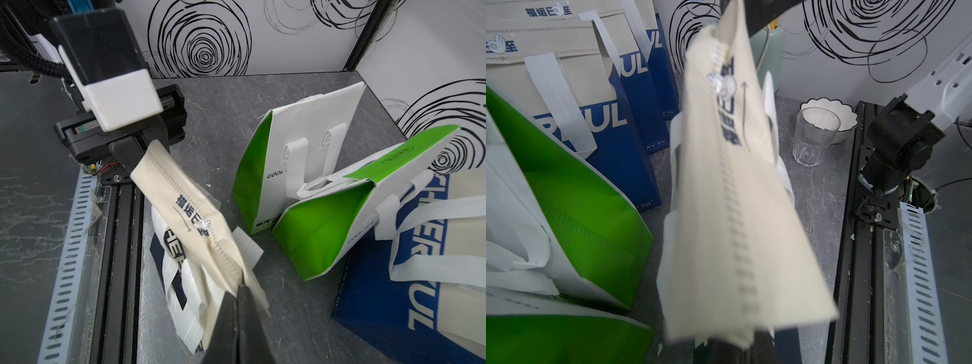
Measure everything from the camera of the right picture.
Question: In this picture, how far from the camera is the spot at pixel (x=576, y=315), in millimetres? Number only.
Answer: 144

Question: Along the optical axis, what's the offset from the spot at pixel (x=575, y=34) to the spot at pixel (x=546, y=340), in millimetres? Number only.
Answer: -97

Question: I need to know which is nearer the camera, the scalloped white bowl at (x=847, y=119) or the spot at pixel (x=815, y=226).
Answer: spot at pixel (x=815, y=226)

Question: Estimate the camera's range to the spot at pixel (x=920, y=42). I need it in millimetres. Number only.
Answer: 456

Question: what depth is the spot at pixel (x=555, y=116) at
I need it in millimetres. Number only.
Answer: 224

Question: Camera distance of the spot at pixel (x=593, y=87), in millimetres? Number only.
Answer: 240

